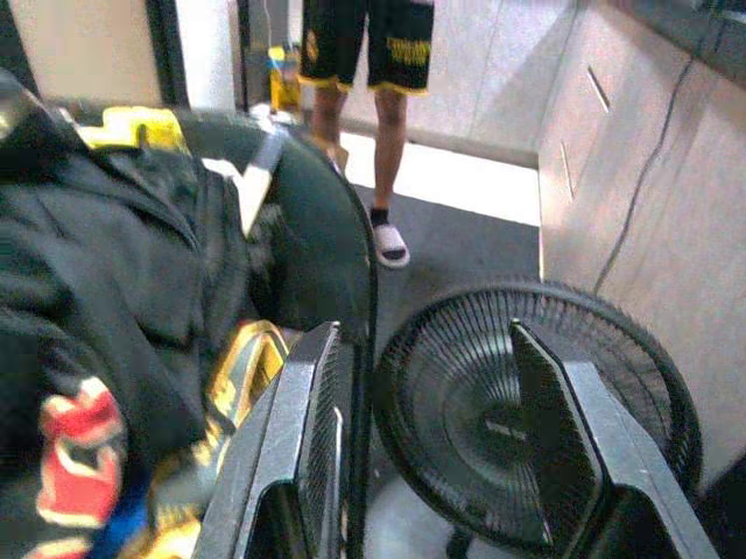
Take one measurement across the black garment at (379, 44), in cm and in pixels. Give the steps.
Real span ≈ 32.1 cm
Opposite edges: (303, 41), (429, 47)
Span in pixels = √((429 − 303)² + (47 − 41)²) = 126 px
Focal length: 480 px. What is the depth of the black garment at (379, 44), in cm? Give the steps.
Distance from the camera = focal length × real span ÷ span in pixels = 480 × 32.1 ÷ 126 = 122.3 cm
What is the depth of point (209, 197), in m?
0.311
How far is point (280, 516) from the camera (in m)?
0.068
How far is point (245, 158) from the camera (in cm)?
40.4
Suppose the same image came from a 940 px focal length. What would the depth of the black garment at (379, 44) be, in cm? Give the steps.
Distance from the camera = focal length × real span ÷ span in pixels = 940 × 32.1 ÷ 126 = 239.5 cm
